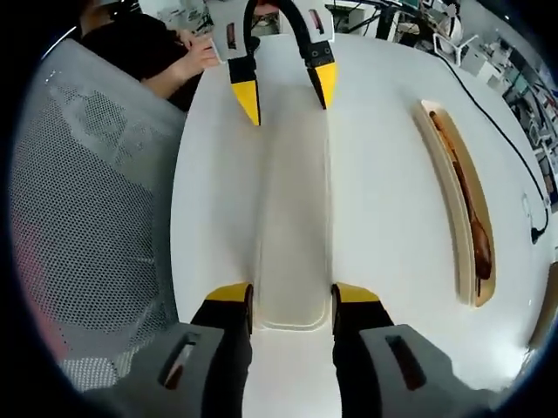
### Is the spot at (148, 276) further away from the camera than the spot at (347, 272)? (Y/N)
Y

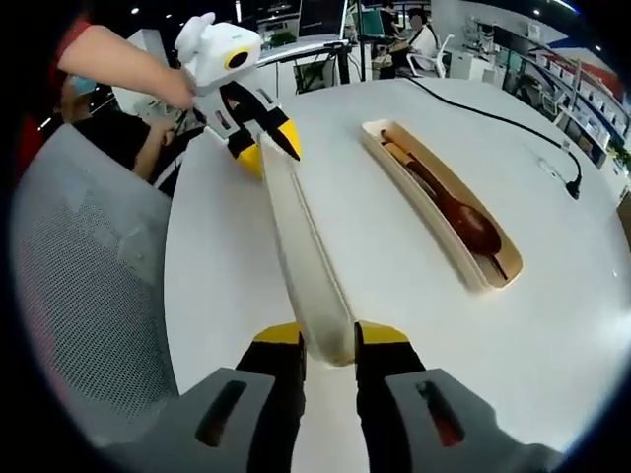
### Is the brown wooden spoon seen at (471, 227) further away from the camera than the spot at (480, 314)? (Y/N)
Y

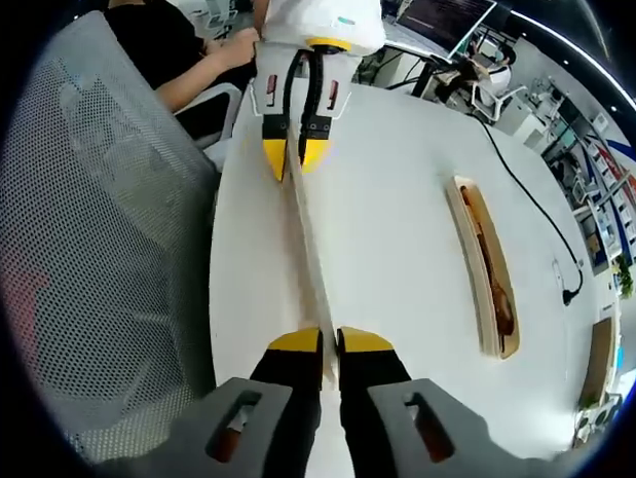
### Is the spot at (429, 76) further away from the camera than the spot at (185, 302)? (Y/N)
Y

